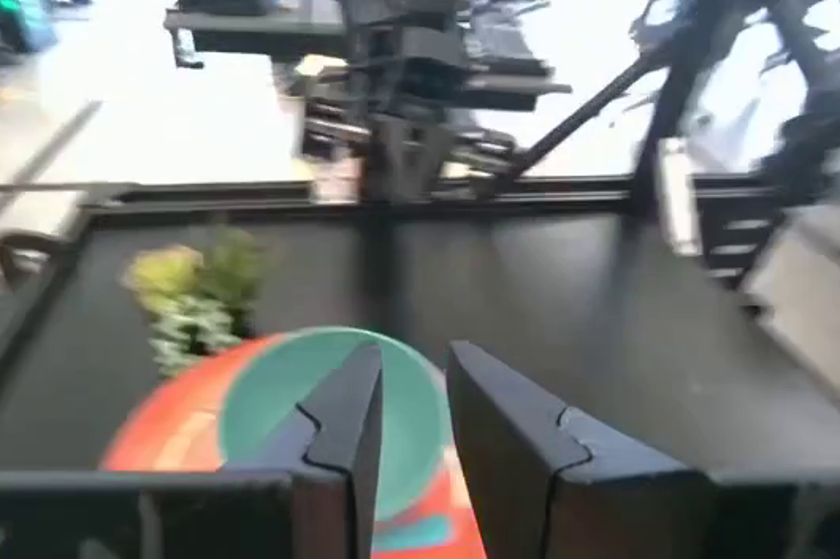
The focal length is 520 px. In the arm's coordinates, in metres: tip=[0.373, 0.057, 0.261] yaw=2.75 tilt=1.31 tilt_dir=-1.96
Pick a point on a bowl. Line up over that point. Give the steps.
Bowl: pixel (276, 390)
Spot straight below the gripper: below the picture
Error right in the picture: about -0.080 m
Error up in the picture: about 0.179 m
Picture right, in the arm's axes = (cos(yaw), sin(yaw)) = (cos(2.75), sin(2.75)) = (-0.924, 0.382)
Picture up, in the arm's axes = (-sin(yaw), cos(yaw)) = (-0.382, -0.924)
Move = error right * picture right + error up * picture up = -0.080 * (-0.924, 0.382) + 0.179 * (-0.382, -0.924) = (0.006, -0.196) m
New position = tip + move = (0.373, 0.057) + (0.006, -0.196) = (0.379, -0.139) m
Length of the move = sqrt(0.006^2 + (-0.196)^2) = 0.196 m
Lined up before the move (within 0.02 m)? 0.196 >= 0.02, so no
